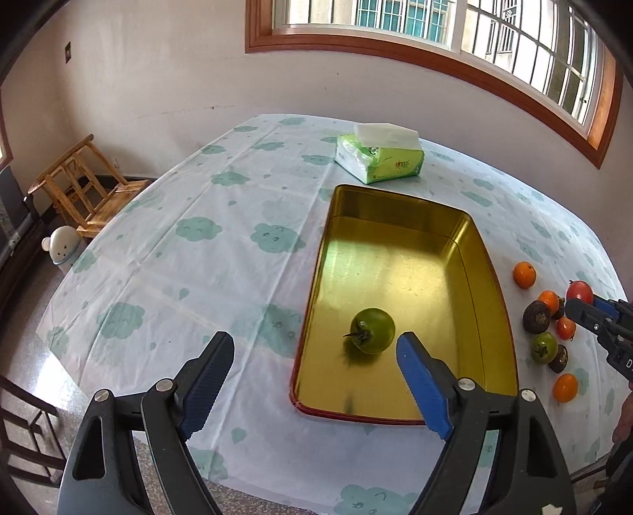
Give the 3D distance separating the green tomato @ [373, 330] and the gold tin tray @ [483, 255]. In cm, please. 15.6cm
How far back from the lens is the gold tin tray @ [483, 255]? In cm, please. 21.7cm
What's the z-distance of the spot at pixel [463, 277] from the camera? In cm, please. 25.3cm
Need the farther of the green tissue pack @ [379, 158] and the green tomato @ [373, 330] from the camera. The green tissue pack
